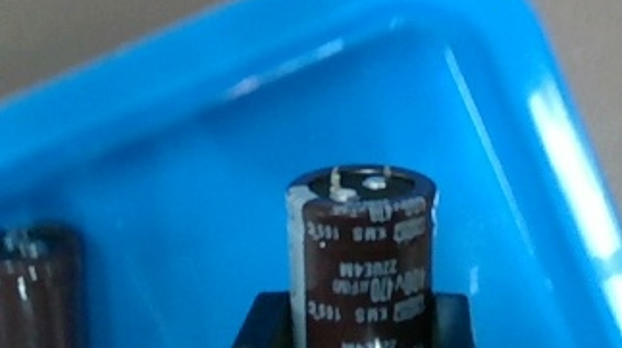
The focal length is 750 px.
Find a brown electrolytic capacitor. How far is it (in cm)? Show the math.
Position in the image: (359, 293)
Edge pixels: (291, 297), (428, 299)
Span in the image = √((428 - 291)² + (299 - 297)²) = 137 px
Actual span ≈ 2.7 cm
Depth = focal length × actual span / span in the image = 750 × 2.7 / 137 = 14.8 cm
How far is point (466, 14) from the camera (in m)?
0.181
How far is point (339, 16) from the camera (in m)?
0.180
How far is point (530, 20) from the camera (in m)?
0.180
